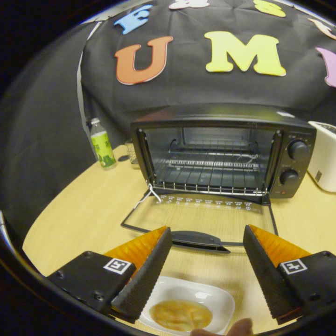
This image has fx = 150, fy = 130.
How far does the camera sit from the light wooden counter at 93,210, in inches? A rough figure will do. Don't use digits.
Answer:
fourteen inches
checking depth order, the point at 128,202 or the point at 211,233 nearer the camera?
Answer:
the point at 211,233
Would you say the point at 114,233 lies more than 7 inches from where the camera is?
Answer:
yes
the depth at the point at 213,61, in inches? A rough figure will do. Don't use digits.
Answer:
eighteen inches
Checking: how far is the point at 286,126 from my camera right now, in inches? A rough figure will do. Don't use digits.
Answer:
seven inches
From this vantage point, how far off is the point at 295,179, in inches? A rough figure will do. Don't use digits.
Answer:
eight inches
